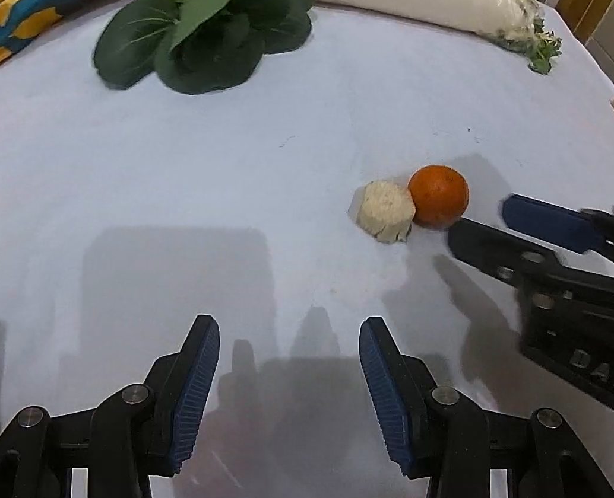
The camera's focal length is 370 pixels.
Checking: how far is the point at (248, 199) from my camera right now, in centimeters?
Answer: Approximately 19.0 cm.
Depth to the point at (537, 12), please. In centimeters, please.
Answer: Approximately 26.1 cm.
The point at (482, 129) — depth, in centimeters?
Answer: Approximately 23.8 cm.
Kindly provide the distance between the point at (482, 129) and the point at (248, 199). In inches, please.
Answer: Approximately 7.0 in.
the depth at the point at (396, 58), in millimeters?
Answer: Approximately 259 mm.
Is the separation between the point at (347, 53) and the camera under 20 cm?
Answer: No.
